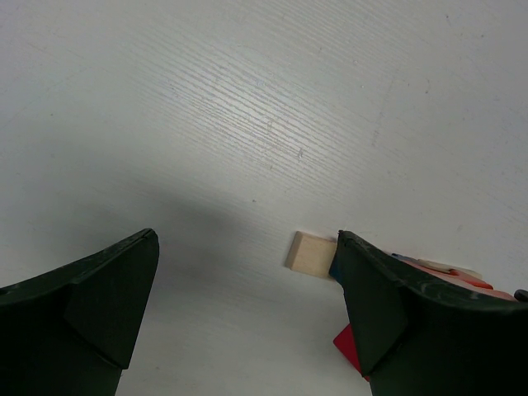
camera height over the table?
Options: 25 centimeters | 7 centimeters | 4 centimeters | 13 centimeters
25 centimeters
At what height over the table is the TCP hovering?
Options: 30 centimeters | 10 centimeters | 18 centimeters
10 centimeters
